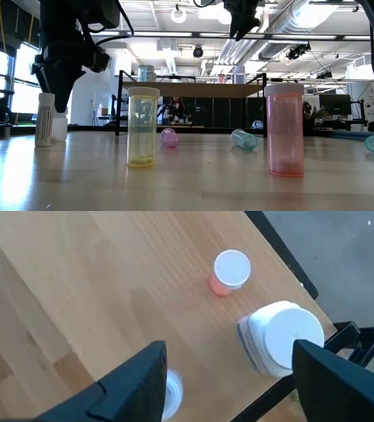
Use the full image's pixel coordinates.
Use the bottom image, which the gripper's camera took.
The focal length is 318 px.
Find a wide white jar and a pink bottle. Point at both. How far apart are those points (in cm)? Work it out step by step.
Wide white jar: at (283, 337), depth ≈ 20.0 cm
Pink bottle: at (230, 271), depth ≈ 22.6 cm
Gap across the image ≈ 5.4 cm
Depth gap = 22.6 − 20.0 = 2.6 cm
Distance = √(gap across the image² + depth gap²) = √(5.4² + 2.6²) = 6.0 cm
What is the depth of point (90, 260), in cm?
28.2
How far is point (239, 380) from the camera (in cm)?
27.6
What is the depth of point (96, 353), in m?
0.271
